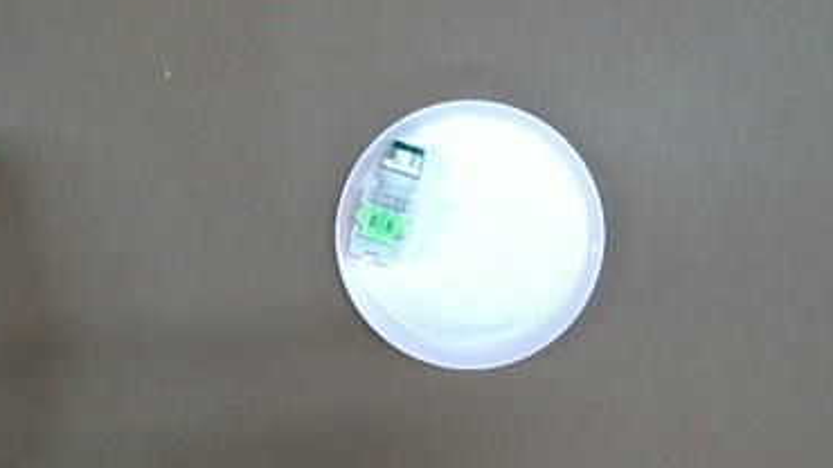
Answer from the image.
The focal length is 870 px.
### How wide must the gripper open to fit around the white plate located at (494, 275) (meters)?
roughly 0.185 m

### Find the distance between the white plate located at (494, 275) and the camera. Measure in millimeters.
roughly 614 mm

